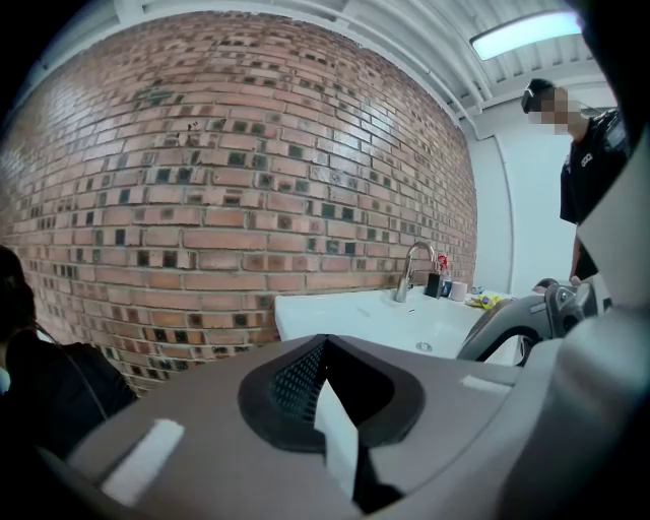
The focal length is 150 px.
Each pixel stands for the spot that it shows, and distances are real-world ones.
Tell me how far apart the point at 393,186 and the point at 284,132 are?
0.496 metres

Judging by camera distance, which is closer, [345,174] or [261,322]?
[261,322]

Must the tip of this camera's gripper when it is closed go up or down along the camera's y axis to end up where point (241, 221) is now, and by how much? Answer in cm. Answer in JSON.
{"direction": "up", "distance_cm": 16.1}

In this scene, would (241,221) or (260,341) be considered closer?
(241,221)

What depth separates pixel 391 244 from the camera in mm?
638

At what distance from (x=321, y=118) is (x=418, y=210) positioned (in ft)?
2.061

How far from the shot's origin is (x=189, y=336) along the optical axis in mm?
355

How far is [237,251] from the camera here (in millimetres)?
403

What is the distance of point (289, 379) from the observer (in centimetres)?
6.1

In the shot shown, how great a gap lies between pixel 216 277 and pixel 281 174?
0.366 meters

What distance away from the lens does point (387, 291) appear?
634 mm

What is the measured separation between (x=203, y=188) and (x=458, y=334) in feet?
3.496

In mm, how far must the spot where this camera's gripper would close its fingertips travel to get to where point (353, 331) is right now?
328

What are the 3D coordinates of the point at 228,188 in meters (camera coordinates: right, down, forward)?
(-0.275, -0.204, 0.372)

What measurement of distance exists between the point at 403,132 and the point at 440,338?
102.1 cm

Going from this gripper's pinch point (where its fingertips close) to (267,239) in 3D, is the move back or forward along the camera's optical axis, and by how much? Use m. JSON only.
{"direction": "forward", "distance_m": 0.325}

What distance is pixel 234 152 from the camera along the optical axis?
0.364m

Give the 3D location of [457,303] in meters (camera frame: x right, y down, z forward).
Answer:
(0.679, 0.223, 0.619)

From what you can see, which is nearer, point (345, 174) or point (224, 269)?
point (224, 269)

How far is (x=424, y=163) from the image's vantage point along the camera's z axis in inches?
28.09

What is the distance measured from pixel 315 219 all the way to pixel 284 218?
99 millimetres

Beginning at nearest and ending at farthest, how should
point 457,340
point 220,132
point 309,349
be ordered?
1. point 309,349
2. point 220,132
3. point 457,340

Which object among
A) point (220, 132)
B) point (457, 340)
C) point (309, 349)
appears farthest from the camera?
point (457, 340)

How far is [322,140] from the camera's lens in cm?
46.8

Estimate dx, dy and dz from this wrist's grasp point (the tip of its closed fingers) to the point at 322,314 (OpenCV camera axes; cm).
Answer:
(-1.3, 11.2, 33.4)

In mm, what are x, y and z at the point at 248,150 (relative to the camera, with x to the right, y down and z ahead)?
(-231, -331, 380)

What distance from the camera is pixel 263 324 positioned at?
17.75 inches
